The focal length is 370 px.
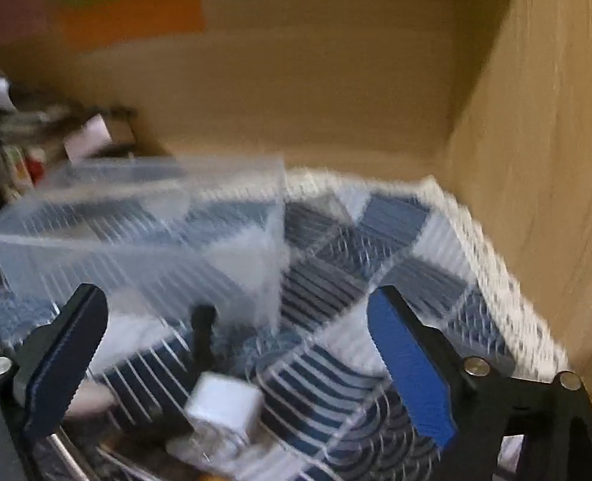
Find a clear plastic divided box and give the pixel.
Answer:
[150,229]

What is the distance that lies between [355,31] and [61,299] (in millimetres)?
429

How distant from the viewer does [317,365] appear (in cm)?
24.8

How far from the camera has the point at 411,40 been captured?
38.8 cm

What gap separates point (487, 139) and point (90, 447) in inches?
16.76

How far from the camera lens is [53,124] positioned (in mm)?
371

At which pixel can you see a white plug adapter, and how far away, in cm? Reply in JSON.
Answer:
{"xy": [225, 405], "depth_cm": 18.1}

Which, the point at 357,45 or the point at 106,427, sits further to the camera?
the point at 357,45

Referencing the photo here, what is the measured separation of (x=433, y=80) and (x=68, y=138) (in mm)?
479

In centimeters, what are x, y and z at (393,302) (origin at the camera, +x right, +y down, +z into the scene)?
(2.9, 1.8, 10.4)

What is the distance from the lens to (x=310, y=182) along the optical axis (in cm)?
44.0

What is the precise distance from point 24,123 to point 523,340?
572 mm

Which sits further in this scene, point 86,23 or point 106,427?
point 86,23

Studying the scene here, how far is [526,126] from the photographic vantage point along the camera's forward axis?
256 mm

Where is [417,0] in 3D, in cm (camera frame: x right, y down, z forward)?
(16.1, -27.9, 35.9)

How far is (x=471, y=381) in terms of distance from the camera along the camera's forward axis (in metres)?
0.073

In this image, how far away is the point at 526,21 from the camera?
0.724ft

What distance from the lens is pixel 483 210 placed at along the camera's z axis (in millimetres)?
353

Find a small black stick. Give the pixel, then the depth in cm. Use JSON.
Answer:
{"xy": [202, 328], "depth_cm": 24.1}
